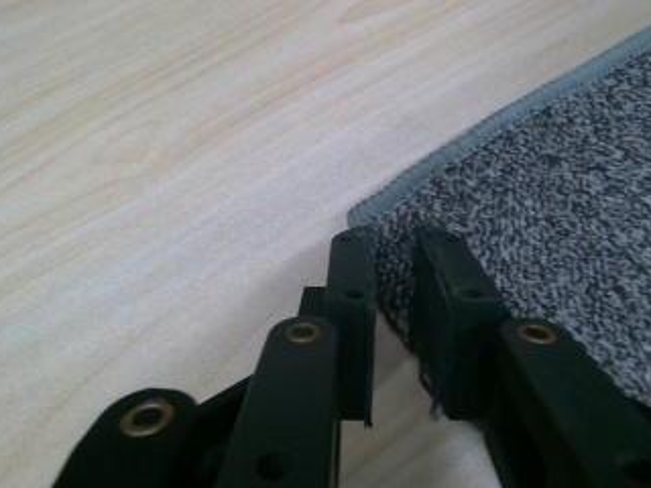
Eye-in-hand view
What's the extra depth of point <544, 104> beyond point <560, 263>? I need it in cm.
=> 2.2 cm.
